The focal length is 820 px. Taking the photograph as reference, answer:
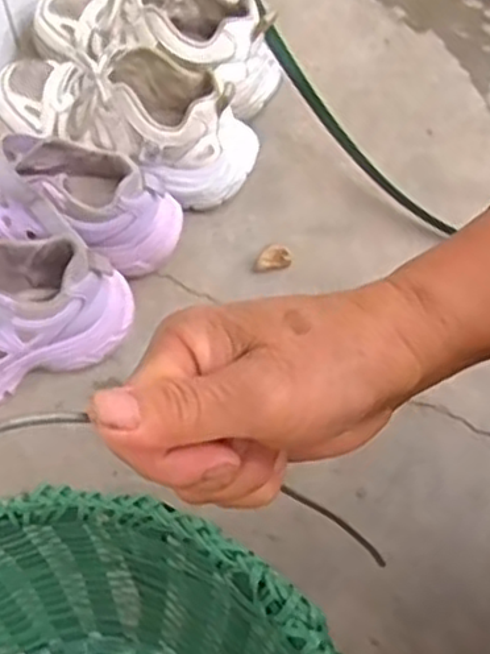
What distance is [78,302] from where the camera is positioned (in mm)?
598

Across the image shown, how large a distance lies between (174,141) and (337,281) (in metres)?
0.174

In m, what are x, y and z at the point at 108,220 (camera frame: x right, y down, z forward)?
(-0.104, -0.080, 0.633)

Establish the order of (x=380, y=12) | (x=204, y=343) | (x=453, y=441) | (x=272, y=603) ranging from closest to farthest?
(x=204, y=343), (x=272, y=603), (x=453, y=441), (x=380, y=12)

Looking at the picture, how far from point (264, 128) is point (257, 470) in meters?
0.520

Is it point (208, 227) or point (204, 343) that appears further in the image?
point (208, 227)

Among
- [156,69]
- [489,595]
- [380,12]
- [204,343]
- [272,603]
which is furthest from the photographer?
[380,12]

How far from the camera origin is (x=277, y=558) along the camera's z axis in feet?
1.865

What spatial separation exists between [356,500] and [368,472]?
24 millimetres

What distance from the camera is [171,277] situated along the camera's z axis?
27.28 inches

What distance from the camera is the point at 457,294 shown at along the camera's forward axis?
0.289 m

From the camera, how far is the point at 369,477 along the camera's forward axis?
24.09 inches

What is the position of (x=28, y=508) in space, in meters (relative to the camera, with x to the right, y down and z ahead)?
(-0.112, 0.094, 0.414)

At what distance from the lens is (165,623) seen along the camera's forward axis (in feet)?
1.620

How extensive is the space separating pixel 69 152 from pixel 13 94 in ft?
0.322

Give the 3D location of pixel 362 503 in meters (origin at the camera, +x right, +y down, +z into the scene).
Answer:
(0.086, 0.129, 0.602)

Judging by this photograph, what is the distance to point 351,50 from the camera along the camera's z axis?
2.714 feet

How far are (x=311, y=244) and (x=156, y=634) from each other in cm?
35.6

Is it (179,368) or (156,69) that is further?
(156,69)

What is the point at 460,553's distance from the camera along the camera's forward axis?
1.930ft

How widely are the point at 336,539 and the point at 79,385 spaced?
0.754 ft

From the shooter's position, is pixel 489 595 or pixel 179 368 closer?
pixel 179 368

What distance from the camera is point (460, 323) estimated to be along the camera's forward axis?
0.945 feet
